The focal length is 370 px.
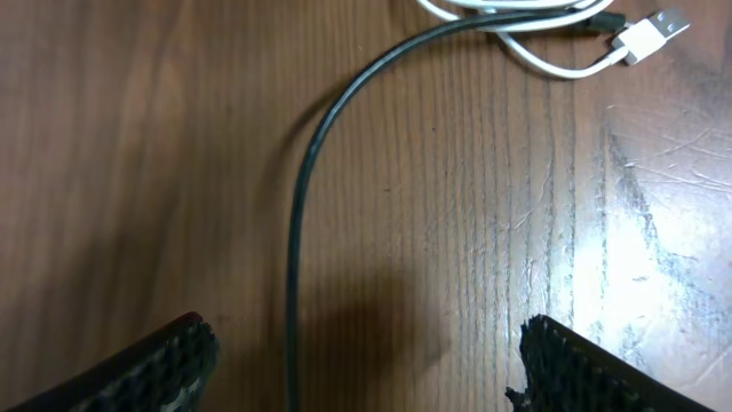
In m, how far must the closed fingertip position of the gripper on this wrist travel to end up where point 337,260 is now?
0.063

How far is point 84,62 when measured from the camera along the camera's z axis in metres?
0.178

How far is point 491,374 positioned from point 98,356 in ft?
0.545

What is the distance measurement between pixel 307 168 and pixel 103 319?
112 millimetres

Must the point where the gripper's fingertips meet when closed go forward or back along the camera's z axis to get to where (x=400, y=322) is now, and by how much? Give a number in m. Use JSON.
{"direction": "forward", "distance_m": 0.056}

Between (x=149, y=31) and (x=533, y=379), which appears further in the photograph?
(x=149, y=31)

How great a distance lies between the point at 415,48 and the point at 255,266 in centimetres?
11.9

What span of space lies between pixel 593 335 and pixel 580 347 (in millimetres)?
85

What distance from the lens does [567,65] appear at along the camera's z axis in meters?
0.160

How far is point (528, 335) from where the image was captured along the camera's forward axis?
0.097m

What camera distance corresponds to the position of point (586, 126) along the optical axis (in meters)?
0.156

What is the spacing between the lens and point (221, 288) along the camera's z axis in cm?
15.9

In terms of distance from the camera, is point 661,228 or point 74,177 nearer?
point 661,228

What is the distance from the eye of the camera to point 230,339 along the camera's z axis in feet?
0.511

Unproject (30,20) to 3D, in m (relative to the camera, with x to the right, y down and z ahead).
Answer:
(-0.169, -0.093, 0.183)

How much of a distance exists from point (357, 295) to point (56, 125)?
164 millimetres

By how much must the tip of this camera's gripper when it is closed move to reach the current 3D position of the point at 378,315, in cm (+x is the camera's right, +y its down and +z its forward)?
(0.4, 1.1, 5.7)

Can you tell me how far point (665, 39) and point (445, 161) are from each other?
10.7 cm

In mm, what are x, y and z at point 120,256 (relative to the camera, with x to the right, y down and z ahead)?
(-111, 22, 164)

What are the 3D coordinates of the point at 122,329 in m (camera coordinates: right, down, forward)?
(-0.107, 0.053, 0.160)

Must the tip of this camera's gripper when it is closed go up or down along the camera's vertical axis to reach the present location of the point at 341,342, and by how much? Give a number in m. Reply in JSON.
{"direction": "down", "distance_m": 0.022}

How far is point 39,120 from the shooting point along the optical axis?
0.577 feet

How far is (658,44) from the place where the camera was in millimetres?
156

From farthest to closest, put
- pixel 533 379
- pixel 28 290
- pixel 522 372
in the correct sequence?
pixel 28 290
pixel 522 372
pixel 533 379

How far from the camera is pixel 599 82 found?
0.517ft

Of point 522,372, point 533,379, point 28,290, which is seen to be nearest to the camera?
point 533,379

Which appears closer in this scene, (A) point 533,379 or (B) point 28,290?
(A) point 533,379
